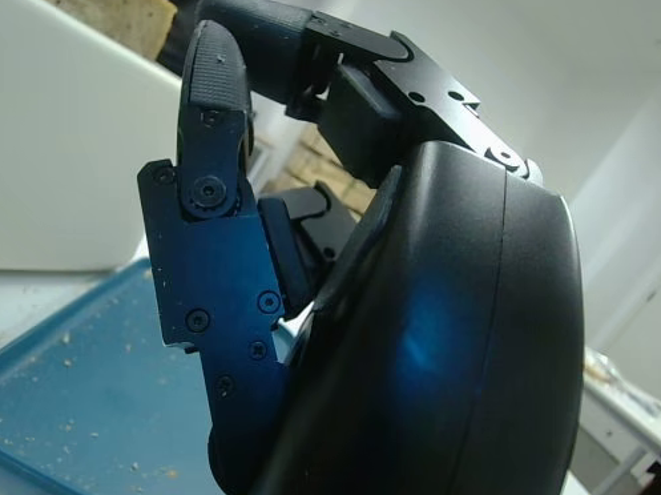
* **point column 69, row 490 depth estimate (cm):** 15.6
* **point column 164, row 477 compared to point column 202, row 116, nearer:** point column 202, row 116
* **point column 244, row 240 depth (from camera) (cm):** 7.5
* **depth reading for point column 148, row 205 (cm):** 7.3
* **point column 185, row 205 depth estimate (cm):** 7.4
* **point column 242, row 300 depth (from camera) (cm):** 7.3
